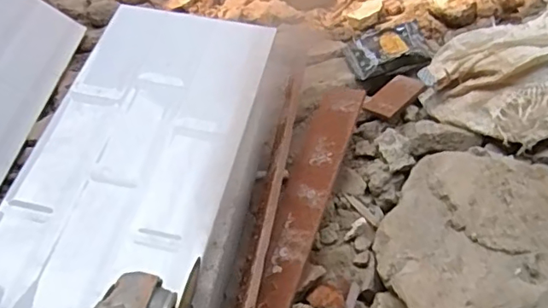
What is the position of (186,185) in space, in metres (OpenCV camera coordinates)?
(-0.084, 0.030, 0.525)

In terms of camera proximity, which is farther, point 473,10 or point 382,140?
point 473,10

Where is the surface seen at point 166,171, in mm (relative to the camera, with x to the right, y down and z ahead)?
(-105, 17, 537)

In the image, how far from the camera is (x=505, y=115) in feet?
1.827

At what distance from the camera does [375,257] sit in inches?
21.99

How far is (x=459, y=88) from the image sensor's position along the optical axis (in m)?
0.599

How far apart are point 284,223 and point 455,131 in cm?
20.7

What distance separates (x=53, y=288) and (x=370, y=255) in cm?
30.1

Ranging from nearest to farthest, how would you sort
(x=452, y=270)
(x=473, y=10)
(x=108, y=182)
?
(x=452, y=270) → (x=108, y=182) → (x=473, y=10)

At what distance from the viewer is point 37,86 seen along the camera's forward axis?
2.255ft

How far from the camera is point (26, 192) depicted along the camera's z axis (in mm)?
520

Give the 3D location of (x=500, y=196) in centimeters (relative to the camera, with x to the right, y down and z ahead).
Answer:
(20.4, 3.8, 49.0)

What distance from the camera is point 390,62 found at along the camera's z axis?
713mm

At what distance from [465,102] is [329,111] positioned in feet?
0.491

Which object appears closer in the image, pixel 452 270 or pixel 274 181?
pixel 452 270

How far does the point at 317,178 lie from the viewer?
1.913 ft

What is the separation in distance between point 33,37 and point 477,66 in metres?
0.558

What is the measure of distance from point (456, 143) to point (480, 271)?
16.6 cm

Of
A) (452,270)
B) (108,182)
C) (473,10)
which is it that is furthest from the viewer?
(473,10)

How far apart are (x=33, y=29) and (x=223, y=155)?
1.212ft

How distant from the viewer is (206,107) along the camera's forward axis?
0.575 metres

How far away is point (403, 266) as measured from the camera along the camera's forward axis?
51.0 cm
